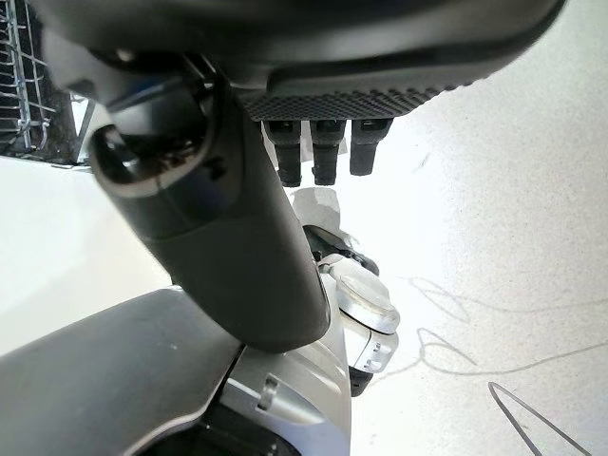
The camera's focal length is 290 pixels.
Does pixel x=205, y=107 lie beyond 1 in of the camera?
yes
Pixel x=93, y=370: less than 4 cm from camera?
no
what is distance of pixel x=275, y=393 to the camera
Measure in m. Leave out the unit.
0.105
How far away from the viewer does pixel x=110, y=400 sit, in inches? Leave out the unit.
3.1
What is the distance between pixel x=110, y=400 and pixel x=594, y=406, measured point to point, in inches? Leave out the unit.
37.1
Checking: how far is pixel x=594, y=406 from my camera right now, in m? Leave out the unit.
0.620
